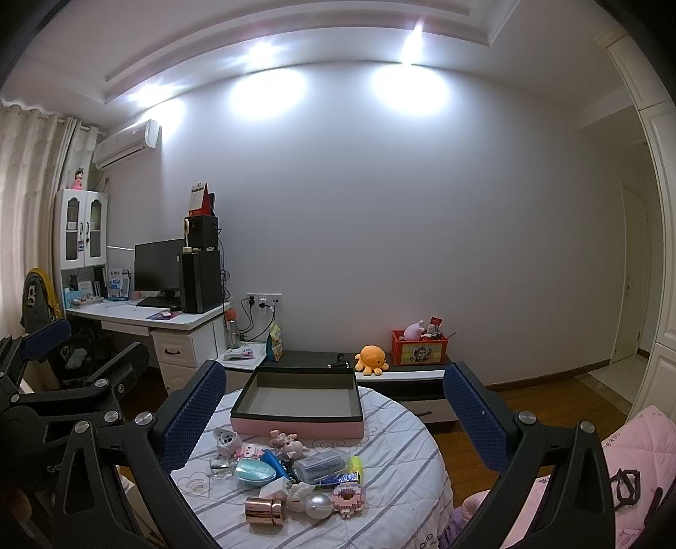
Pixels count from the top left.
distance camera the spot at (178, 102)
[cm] Looks like 153.7 cm.
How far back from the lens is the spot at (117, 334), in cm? Estimated at 190.4 cm.
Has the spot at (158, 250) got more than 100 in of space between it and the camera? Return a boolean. False
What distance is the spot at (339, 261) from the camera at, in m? Roughly 1.638 m.
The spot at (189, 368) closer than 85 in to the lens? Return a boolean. True
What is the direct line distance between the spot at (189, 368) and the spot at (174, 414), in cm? 144.1 cm or so.
